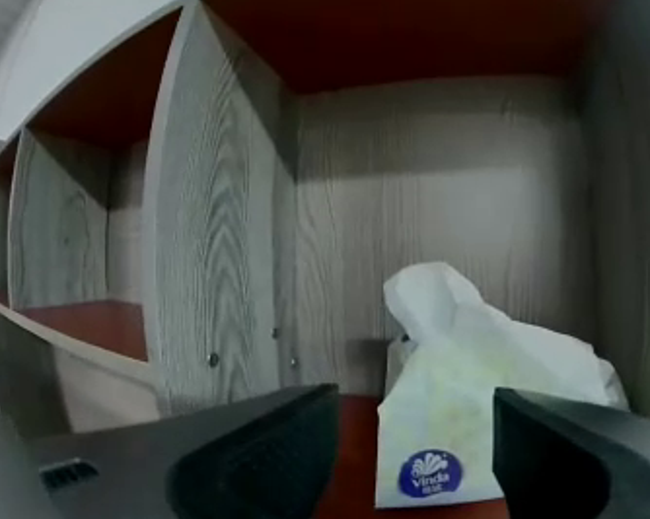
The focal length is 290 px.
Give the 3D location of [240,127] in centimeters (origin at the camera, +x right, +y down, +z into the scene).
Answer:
(-5.8, -8.4, 18.7)

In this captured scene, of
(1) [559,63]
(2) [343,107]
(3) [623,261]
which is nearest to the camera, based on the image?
(3) [623,261]

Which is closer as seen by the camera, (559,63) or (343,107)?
(559,63)

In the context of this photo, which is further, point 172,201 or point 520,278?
point 520,278

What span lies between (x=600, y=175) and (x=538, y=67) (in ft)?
0.324

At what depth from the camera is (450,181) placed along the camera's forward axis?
19.9 cm

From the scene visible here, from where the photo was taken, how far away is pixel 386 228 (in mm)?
220

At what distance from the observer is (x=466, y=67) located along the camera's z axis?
0.180 metres

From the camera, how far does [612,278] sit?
12.8 cm

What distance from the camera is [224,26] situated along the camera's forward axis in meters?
0.158

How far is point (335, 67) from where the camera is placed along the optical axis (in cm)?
20.5

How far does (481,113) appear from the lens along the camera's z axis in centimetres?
18.7

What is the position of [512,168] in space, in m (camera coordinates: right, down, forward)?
(0.134, -0.069, 0.179)

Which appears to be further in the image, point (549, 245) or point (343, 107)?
point (343, 107)

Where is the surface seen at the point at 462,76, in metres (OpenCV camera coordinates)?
(0.101, -0.148, 0.192)

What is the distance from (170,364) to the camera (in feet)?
0.462

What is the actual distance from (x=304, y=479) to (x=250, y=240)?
15.2 cm

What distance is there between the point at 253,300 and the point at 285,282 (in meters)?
0.039

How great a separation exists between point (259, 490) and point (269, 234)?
179mm

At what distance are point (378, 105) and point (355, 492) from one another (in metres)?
0.263

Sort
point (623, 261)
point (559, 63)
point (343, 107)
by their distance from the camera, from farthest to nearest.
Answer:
1. point (343, 107)
2. point (559, 63)
3. point (623, 261)

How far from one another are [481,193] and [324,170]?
0.421ft

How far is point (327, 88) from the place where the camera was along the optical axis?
23.6 cm
